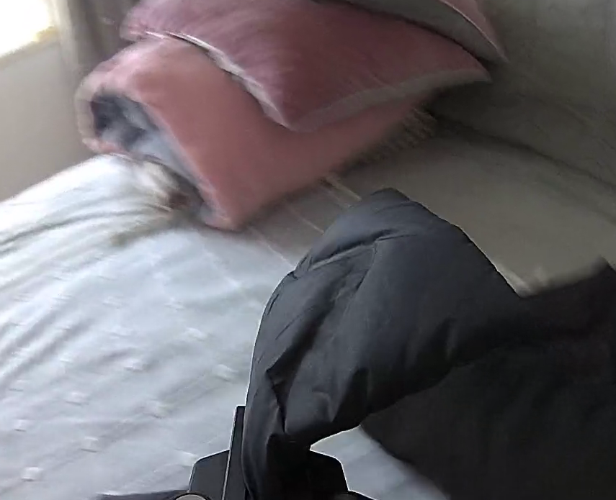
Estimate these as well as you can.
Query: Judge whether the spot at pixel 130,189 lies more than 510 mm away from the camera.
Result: Yes.
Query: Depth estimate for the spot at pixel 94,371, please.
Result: 43.0 cm.
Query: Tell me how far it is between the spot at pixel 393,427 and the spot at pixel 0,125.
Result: 212.2 cm.
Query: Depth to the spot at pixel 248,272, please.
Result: 55.6 cm.
